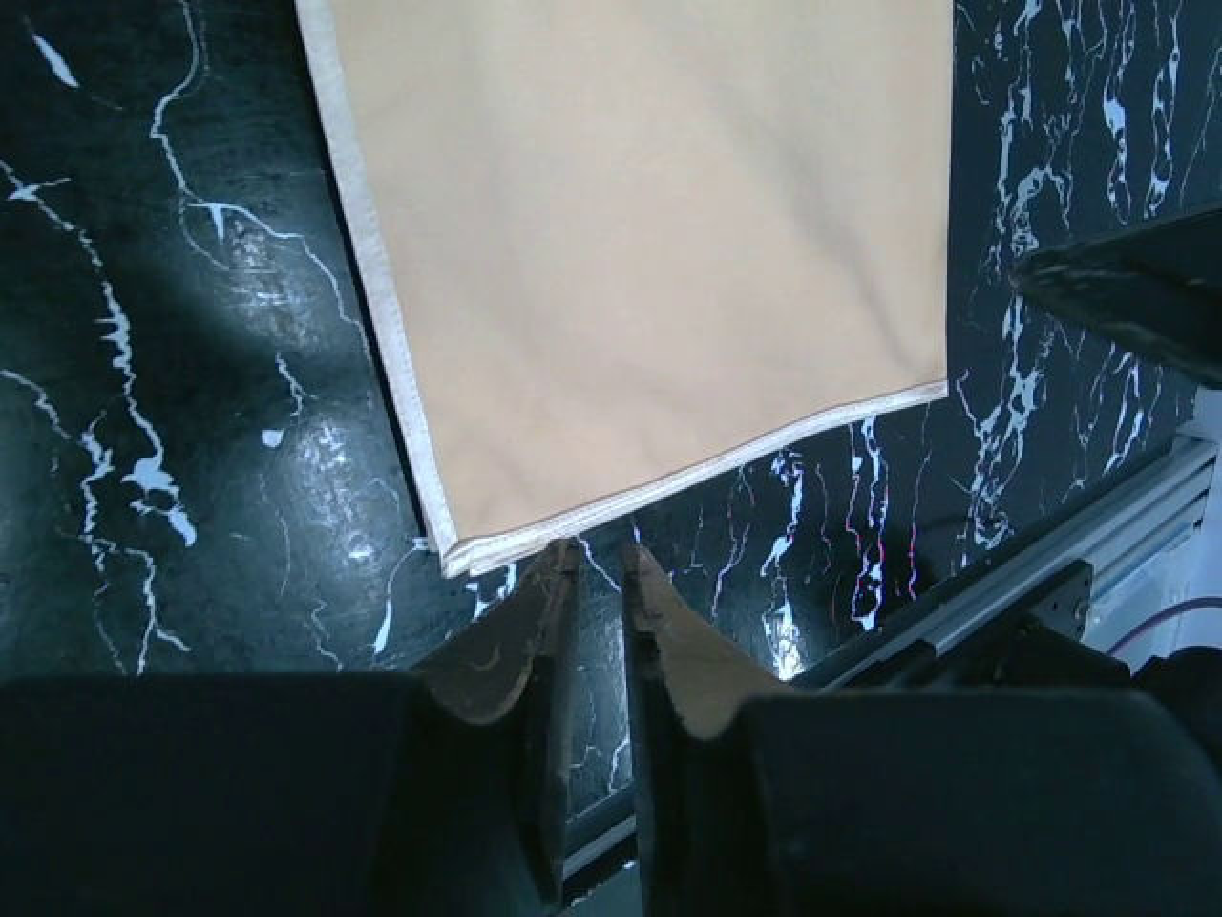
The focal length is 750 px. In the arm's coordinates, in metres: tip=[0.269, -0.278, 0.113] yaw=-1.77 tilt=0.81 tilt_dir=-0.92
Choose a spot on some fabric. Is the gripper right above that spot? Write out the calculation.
Fabric: at (646, 224)
Going straight down, the gripper lands at: (424, 450)
Error right in the picture ≈ 0.081 m
Error up in the picture ≈ 0.067 m
Picture right, in the arm's axes = (cos(yaw), sin(yaw)) = (cos(-1.77), sin(-1.77)) = (-0.198, -0.980)
Picture up, in the arm's axes = (-sin(yaw), cos(yaw)) = (0.980, -0.198)
Move = error right × picture right + error up × picture up = 0.081 × (-0.198, -0.980) + 0.067 × (0.980, -0.198) = (0.050, -0.093) m
New position = tip + move = (0.269, -0.278) + (0.050, -0.093) = (0.319, -0.371) m
Distance to move = √(0.050² + (-0.093)²) = 0.106 m
Lined up (within 0.02 m)? 0.106 ≥ 0.02, so no
